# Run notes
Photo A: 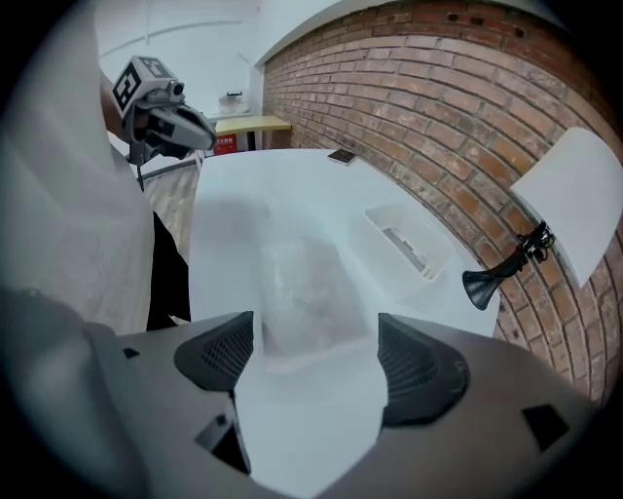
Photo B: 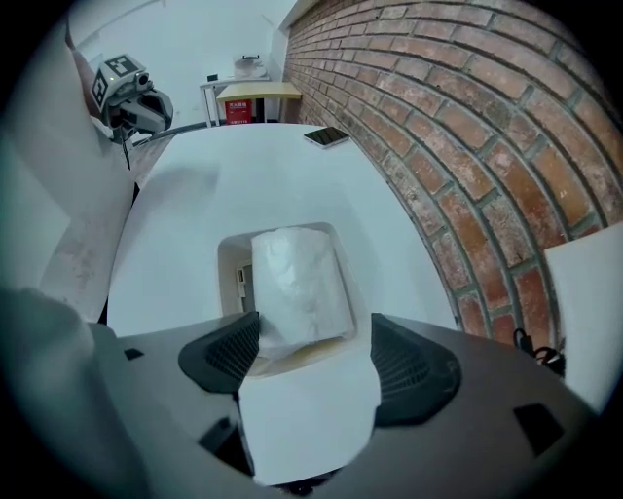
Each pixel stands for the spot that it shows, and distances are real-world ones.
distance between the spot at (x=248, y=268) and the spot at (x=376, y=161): 426 millimetres
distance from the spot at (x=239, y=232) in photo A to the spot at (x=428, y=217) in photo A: 480 millimetres
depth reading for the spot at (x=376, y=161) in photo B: 369 millimetres
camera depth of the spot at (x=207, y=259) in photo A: 189 millimetres
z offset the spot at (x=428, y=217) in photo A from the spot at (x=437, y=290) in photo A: 149 millimetres
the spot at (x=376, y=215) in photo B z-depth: 284 millimetres
